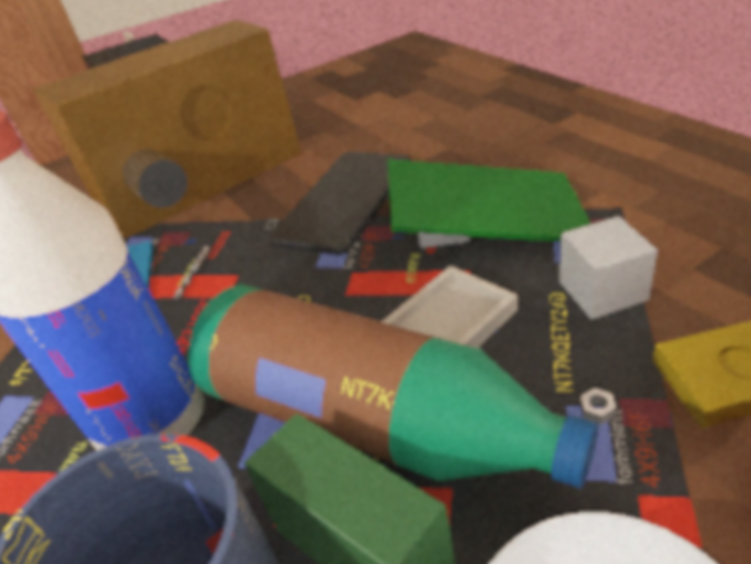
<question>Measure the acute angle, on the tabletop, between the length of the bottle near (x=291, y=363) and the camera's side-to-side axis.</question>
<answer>Around 30°.</answer>
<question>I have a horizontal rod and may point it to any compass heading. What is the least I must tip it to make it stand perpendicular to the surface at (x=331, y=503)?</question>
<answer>Around 89°.</answer>
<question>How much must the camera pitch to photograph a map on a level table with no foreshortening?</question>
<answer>Around 52°.</answer>
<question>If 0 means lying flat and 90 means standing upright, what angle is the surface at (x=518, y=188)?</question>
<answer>Around 13°.</answer>
